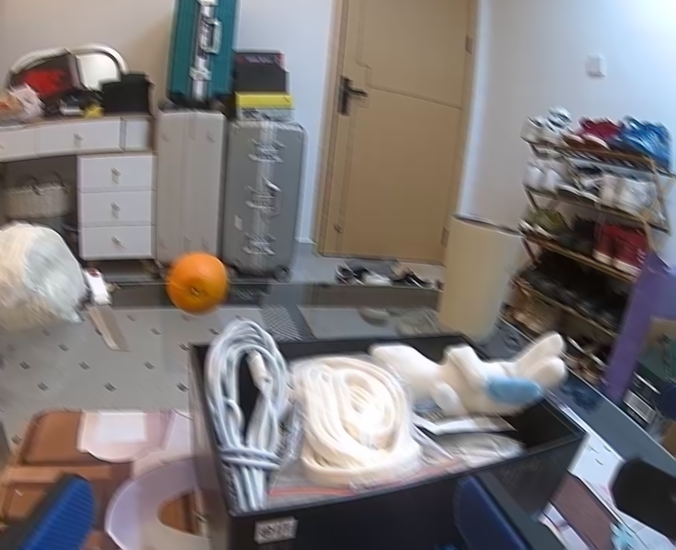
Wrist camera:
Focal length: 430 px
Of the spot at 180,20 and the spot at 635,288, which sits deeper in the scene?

The spot at 180,20.

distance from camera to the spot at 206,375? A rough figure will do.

0.2 m.

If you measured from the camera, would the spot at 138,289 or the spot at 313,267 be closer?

The spot at 138,289.

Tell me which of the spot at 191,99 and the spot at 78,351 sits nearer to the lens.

The spot at 78,351.

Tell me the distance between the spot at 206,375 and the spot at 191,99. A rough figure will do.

1.8 m.

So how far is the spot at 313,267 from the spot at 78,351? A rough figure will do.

2.0 m.

